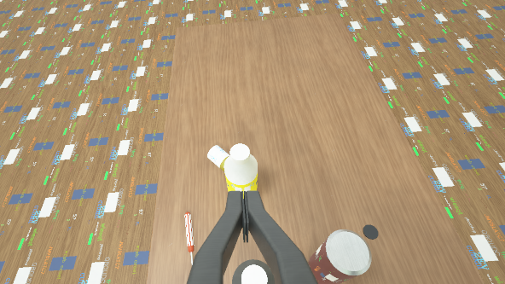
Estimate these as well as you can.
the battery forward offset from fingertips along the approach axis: 310 mm
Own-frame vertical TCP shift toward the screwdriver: down
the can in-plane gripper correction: right: 123 mm; down: 147 mm
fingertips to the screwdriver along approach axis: 196 mm
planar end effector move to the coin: right: 234 mm; down: 226 mm
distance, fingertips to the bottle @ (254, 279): 170 mm
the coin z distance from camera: 451 mm
